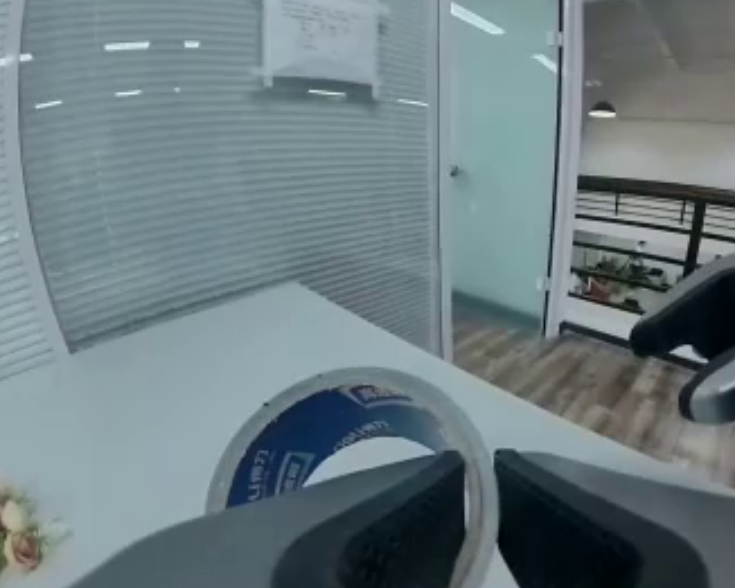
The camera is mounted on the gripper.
viewer distance to pixel column 623, row 28	2.9 m.
pixel column 461, row 323 observed depth	2.2 m.
nearer of pixel column 625, row 372 and pixel column 697, row 111	Pixel column 625, row 372.
closer one (pixel column 598, row 95, pixel column 587, row 514)	Pixel column 587, row 514.
